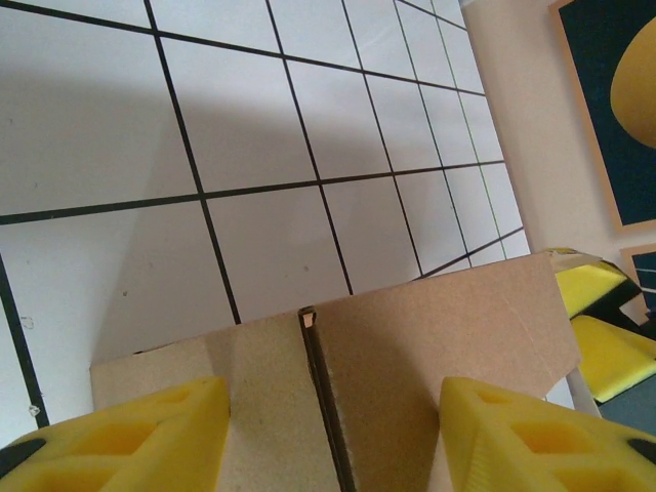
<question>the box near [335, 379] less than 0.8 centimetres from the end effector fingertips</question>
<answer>nope</answer>
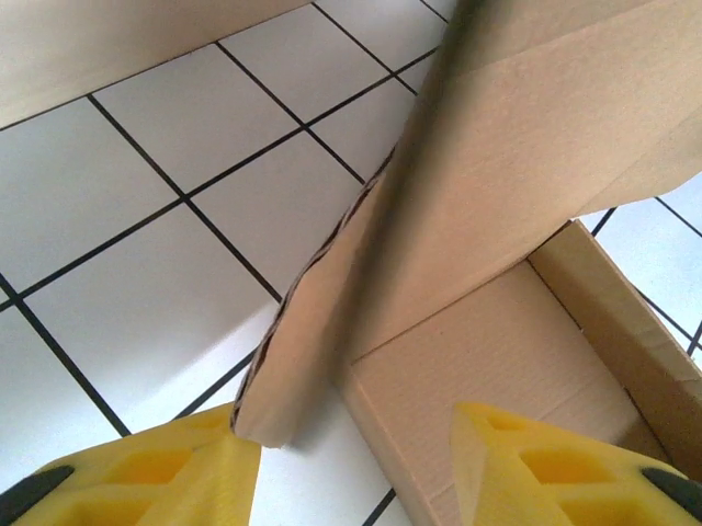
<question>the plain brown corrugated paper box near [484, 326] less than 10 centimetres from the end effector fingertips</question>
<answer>nope</answer>
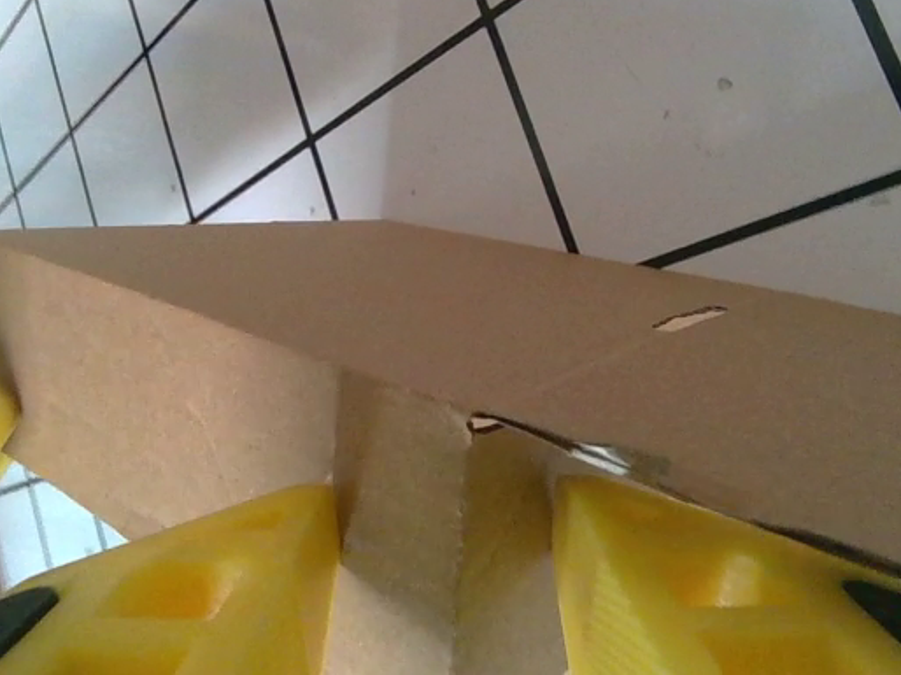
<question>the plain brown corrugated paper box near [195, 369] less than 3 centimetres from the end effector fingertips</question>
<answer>nope</answer>
